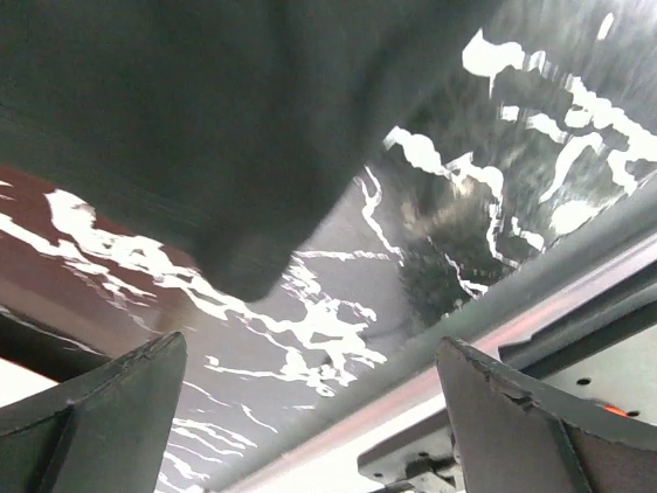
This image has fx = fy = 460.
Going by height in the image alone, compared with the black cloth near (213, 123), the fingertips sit lower.
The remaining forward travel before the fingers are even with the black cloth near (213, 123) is 5.2cm.
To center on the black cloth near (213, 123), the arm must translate left.
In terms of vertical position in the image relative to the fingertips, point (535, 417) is further down.
